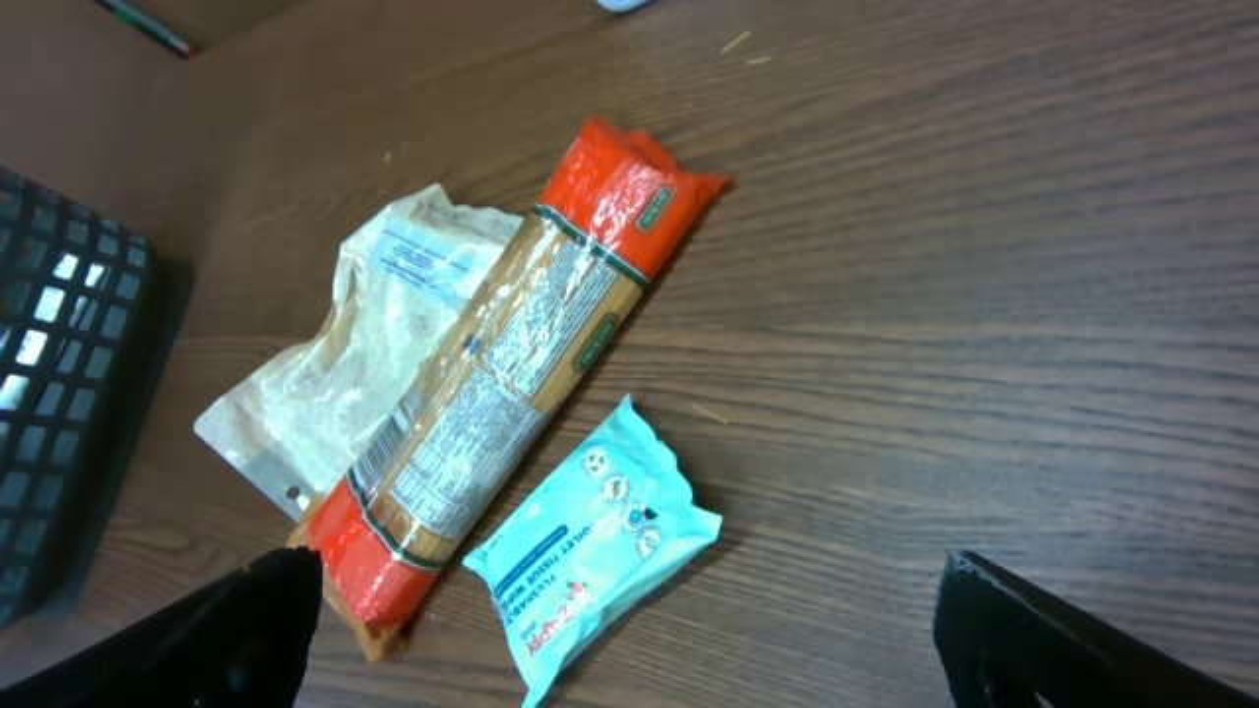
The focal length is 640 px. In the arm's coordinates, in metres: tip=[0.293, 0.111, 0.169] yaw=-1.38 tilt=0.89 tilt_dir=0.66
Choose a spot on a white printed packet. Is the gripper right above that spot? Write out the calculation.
White printed packet: at (604, 530)
Where the gripper would land: (854, 578)
Offset right in the picture ~ -0.097 m
Offset up in the picture ~ 0.019 m
Picture right, in the arm's axes = (cos(yaw), sin(yaw)) = (cos(-1.38), sin(-1.38)) = (0.190, -0.982)
Picture up, in the arm's axes = (-sin(yaw), cos(yaw)) = (0.982, 0.190)
Move = offset right * picture right + offset up * picture up = -0.097 * (0.190, -0.982) + 0.019 * (0.982, 0.190) = (0.000, 0.099) m
Target = tip + move = (0.293, 0.111) + (0.000, 0.099) = (0.293, 0.210) m
Distance to move = sqrt(0.000**2 + 0.099**2) = 0.099 m
Lined up (within 0.02 m)? 0.099 >= 0.02, so no
